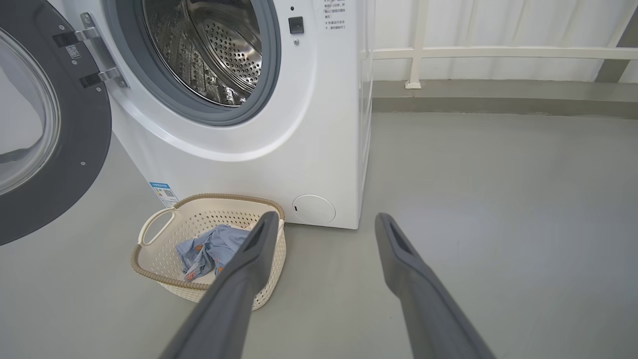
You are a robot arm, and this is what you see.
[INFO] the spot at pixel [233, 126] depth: 50 cm.
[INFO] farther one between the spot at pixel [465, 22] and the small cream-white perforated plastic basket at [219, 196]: The spot at pixel [465, 22].
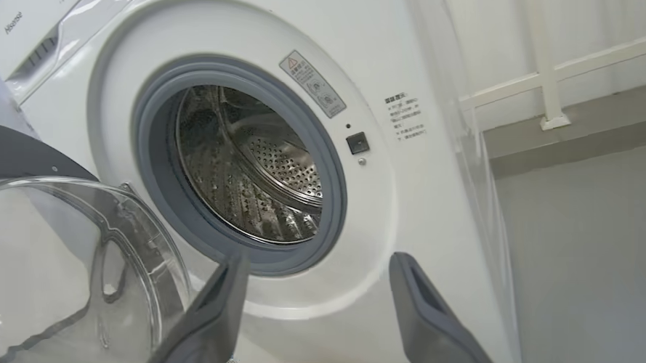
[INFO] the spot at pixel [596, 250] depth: 71 cm.
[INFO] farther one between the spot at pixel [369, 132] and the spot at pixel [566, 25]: The spot at pixel [566, 25].
